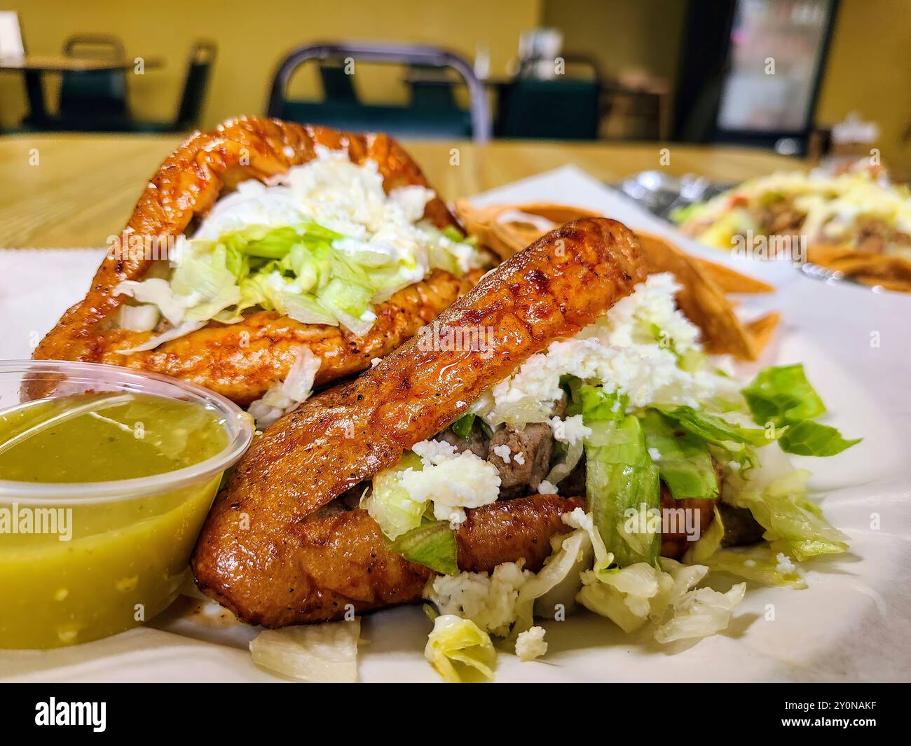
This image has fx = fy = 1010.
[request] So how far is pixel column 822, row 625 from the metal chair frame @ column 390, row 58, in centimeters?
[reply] 141.1cm
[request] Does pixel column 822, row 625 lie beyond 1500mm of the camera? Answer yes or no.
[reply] no
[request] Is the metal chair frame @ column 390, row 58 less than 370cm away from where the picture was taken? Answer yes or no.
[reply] yes
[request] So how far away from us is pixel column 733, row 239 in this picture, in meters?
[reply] 1.476m
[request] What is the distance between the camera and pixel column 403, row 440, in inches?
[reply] 26.6in
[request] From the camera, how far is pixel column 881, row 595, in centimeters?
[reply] 65.9cm
